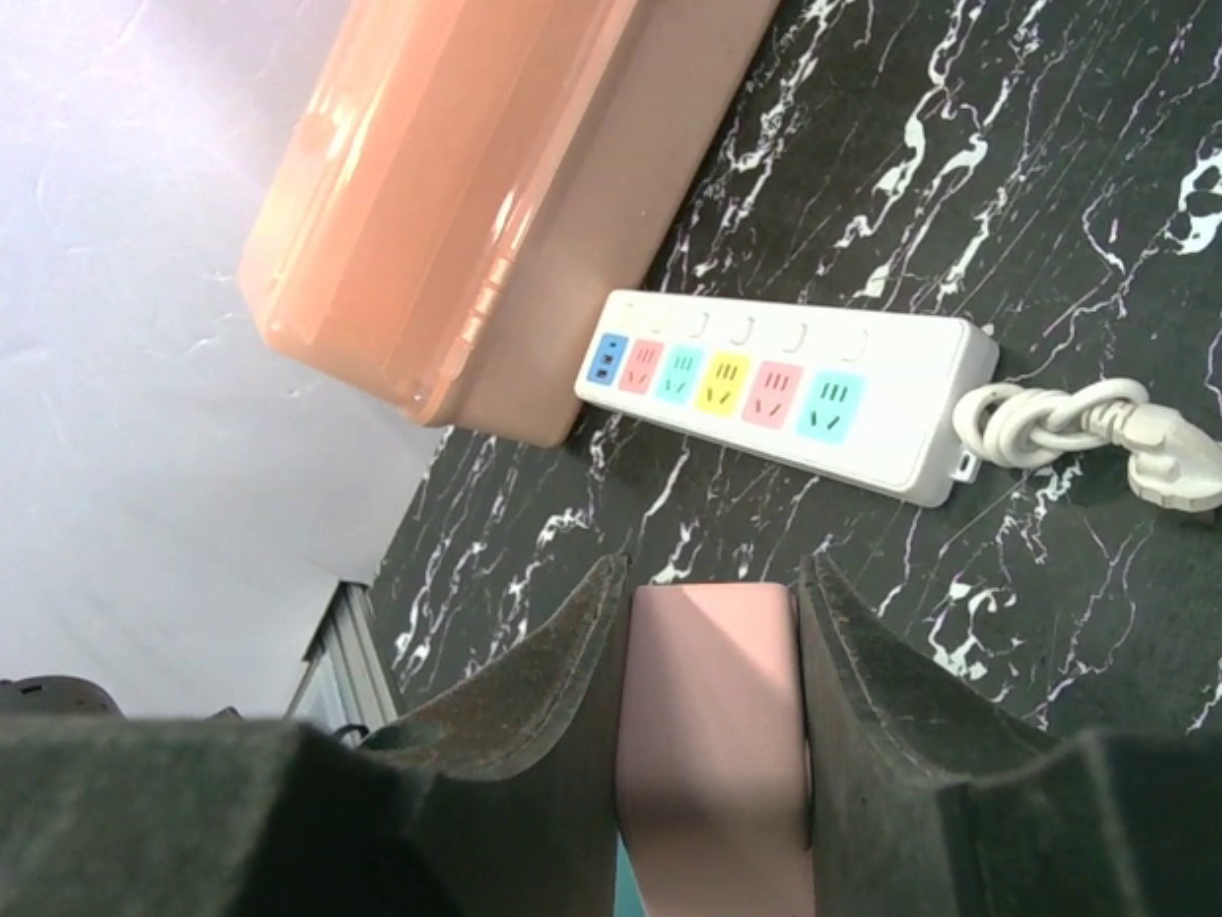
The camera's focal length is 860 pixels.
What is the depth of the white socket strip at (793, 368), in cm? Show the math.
True span ~ 7.9 cm
Endpoints: (767, 456), (813, 305)
Span in the image = sqrt((813 - 767)**2 + (456 - 305)**2) = 158 px
Distance = focal length * true span / span in the image = 860 * 7.9 / 158 = 43.0 cm
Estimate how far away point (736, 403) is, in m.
0.451
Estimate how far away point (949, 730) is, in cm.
7.4
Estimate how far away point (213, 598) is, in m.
0.799
